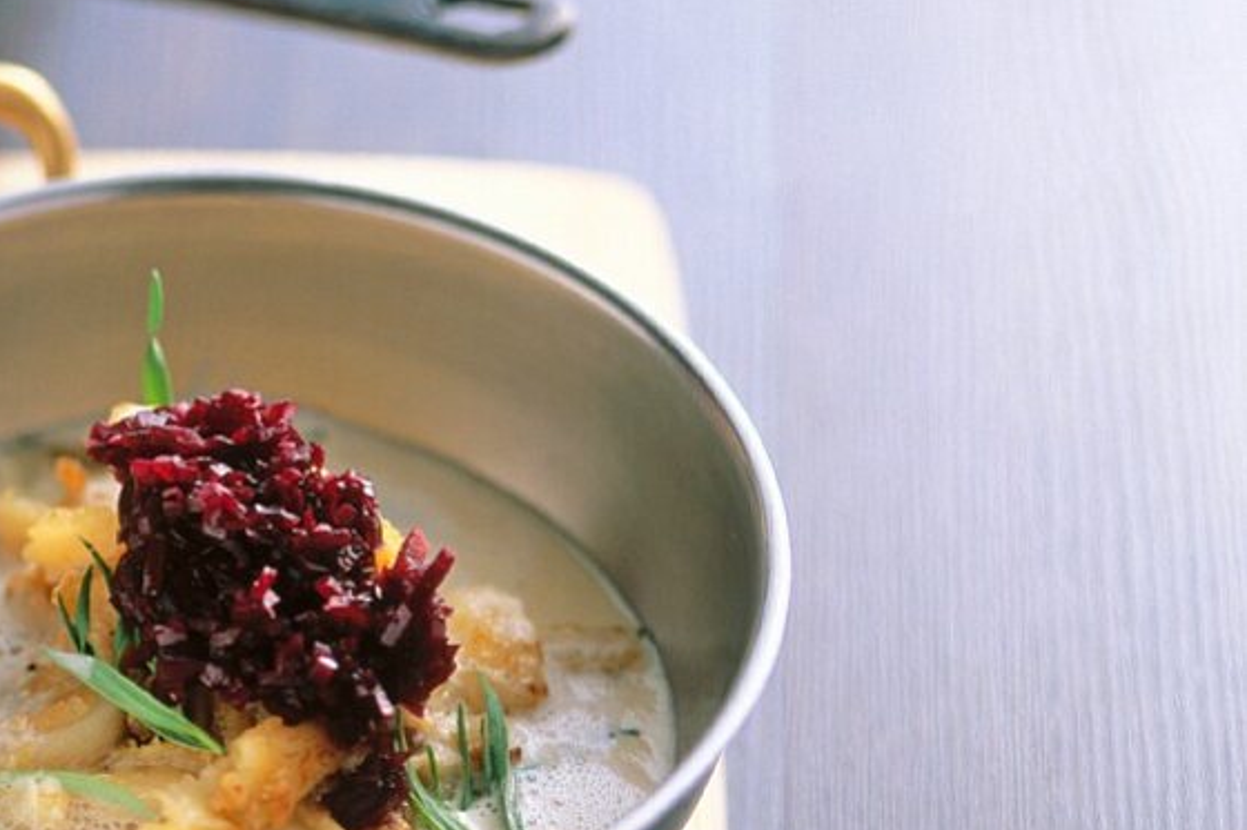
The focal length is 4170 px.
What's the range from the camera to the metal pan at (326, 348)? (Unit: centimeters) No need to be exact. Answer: 76 centimeters
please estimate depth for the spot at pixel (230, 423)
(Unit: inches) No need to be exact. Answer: 26 inches
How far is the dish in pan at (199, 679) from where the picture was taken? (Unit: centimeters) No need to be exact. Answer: 66 centimeters
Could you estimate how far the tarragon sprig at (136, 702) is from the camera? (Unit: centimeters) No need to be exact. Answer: 66 centimeters
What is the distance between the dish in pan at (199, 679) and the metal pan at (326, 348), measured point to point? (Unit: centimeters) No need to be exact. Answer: 12 centimeters
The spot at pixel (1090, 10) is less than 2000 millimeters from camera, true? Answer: yes
